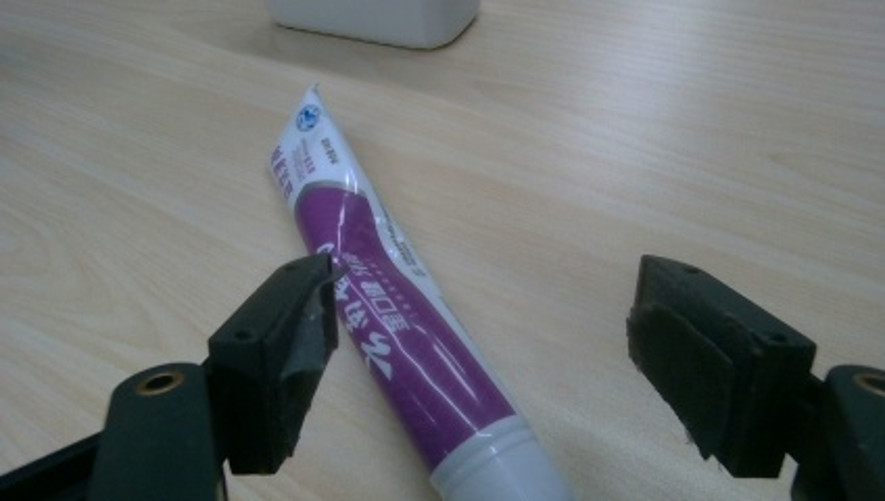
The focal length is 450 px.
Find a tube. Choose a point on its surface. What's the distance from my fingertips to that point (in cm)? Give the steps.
Where the fingertips would meet: pixel (477, 285), depth ≈ 11.2 cm
Tube: pixel (387, 303), depth ≈ 13.6 cm
Forward = object depth − fingertip depth = 13.6 − 11.2 = 2.4 cm
Right of the fingertips ≈ -2.5 cm
Down from the fingertips ≈ 0.7 cm
Straight-line distance = √(forward² + right² + down²) = √(2.4² + (-2.5)² + 0.7²) = 3.5 cm
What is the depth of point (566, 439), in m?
0.141
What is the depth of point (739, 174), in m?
0.201
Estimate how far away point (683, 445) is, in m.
0.137
